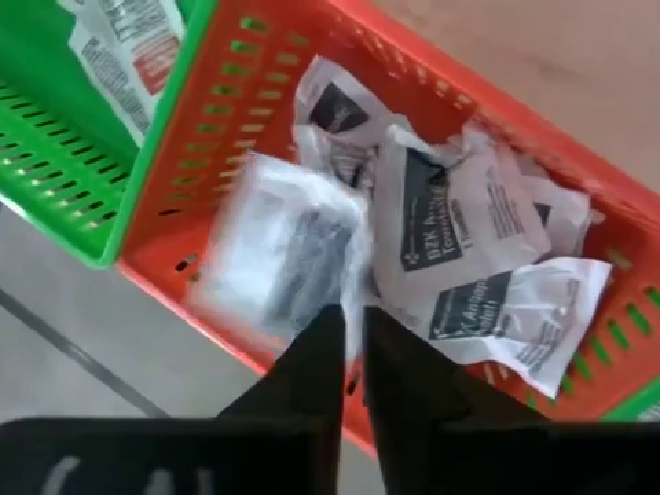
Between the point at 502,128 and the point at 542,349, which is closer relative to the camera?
the point at 502,128

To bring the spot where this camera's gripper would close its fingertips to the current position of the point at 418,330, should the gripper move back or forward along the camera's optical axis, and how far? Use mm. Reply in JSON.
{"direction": "forward", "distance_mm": 21}

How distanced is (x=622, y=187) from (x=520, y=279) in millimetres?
39

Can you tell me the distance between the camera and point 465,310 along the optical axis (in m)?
0.133

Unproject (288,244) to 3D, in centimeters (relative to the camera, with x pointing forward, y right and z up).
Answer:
(12.5, -1.2, 0.1)

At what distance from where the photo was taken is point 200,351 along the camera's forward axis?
139.9cm

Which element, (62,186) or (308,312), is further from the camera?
(62,186)

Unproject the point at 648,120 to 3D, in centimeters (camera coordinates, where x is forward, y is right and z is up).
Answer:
(14.0, 9.9, 4.0)

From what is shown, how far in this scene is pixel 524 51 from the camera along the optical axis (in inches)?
5.63

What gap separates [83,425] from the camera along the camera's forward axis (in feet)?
0.116

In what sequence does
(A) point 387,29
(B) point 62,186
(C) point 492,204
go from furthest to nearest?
(B) point 62,186, (C) point 492,204, (A) point 387,29

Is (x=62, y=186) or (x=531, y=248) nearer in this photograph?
(x=531, y=248)

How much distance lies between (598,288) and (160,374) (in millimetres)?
1573

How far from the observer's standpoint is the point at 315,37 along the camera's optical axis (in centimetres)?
14.5

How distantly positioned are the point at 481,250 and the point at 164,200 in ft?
0.334

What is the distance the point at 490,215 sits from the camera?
0.418ft

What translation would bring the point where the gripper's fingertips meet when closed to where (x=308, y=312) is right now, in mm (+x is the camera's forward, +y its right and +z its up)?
(12, -14, 2)

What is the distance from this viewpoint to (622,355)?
122 mm

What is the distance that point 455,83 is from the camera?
0.339ft

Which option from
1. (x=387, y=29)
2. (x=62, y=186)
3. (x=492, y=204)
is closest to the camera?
(x=387, y=29)

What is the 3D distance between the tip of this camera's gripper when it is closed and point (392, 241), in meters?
0.026

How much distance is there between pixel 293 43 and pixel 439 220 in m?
0.073

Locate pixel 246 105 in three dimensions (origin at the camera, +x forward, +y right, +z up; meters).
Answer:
(0.147, -0.028, 0.047)

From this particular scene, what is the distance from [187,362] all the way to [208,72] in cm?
144.3

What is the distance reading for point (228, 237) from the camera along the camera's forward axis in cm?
12.9

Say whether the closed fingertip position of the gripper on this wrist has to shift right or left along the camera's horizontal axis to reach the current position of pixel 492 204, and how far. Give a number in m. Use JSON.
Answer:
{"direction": "right", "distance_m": 0.038}
